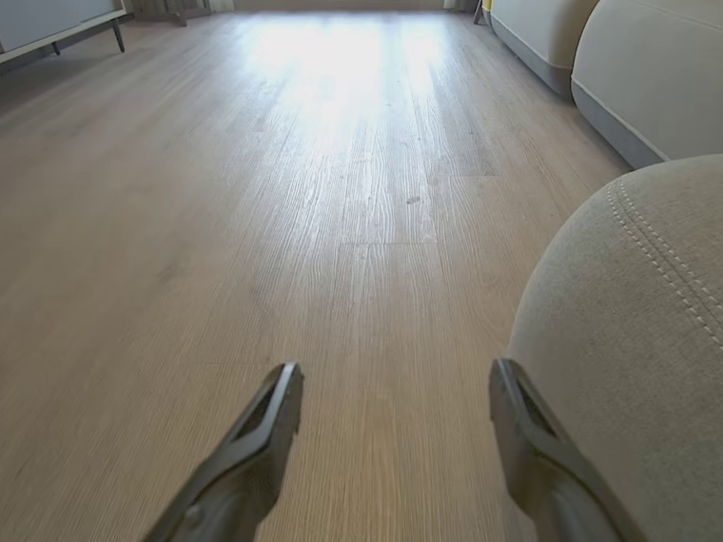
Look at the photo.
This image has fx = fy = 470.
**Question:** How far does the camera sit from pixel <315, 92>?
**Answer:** approximately 166 centimeters

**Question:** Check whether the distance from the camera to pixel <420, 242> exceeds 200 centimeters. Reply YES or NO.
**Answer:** NO

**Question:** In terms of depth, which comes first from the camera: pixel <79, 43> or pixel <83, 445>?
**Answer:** pixel <83, 445>

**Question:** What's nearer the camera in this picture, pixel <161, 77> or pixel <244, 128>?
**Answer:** pixel <244, 128>

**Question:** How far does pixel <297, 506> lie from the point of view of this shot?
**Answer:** approximately 47 centimeters

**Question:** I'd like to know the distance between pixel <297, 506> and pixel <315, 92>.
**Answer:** approximately 147 centimeters

